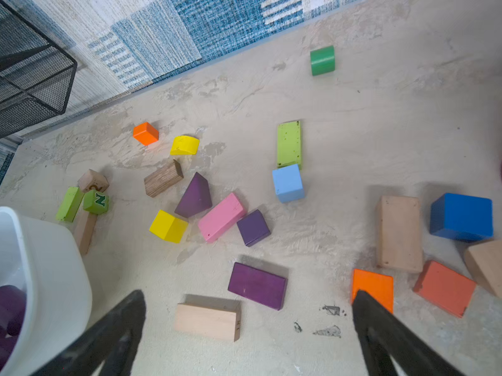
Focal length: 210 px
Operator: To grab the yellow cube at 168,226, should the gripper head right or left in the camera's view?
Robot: Left
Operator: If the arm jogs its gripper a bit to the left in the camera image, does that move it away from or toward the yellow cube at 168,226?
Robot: Toward
